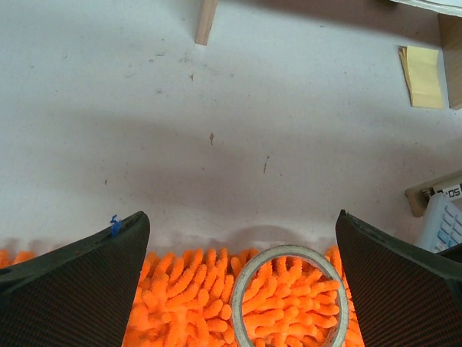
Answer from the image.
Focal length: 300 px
In the gripper's forward direction, the gap from the tips to the calculator measures 58 mm.
To grasp the calculator, the jaws have to slide right.
